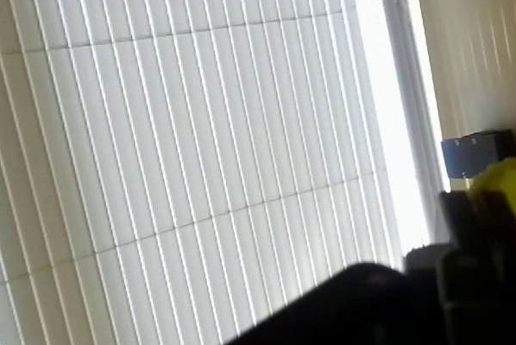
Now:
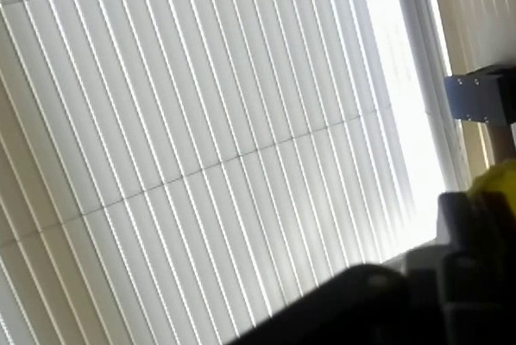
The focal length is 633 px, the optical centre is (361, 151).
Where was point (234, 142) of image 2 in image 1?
[244, 193]
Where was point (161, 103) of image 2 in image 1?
[181, 151]
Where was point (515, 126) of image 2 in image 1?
hidden
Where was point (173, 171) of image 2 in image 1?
[186, 217]
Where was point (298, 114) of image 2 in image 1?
[303, 172]
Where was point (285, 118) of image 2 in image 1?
[291, 174]
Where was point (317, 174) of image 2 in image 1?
[317, 230]
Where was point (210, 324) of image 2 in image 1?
out of view
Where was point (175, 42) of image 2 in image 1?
[200, 97]
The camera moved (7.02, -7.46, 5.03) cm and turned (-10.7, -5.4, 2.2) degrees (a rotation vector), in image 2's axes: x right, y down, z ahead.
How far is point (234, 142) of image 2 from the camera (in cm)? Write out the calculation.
In image 1: (244, 193)
Lens distortion: small
Without the rotation = (244, 193) rotated by (10.7, 5.4, -2.2) degrees = (304, 78)
Disparity in x = 304 − 234 = 70 px
Pixels from centre = 304 − 361 = -57 px
Depth = (focal length × move right − pixels from centre × move ahead) ÷ disparity = (633 × 7.02 − (-57) × 5.03) ÷ 70 = (4443.66 − (-286.71)) ÷ 70 = 4730.37 ÷ 70 = 67.6 cm
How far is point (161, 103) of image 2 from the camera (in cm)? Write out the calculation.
In image 1: (181, 151)
Lens distortion: small
Without the rotation = (181, 151) rotated by (10.7, 5.4, -2.2) degrees = (240, 38)
Disparity in x = 240 − 161 = 79 px
Pixels from centre = 240 − 361 = -121 px
Depth = (focal length × move right − pixels from centre × move ahead) ÷ disparity = (633 × 7.02 − (-121) × 5.03) ÷ 79 = (4443.66 − (-608.63)) ÷ 79 = 5052.29 ÷ 79 = 64.0 cm
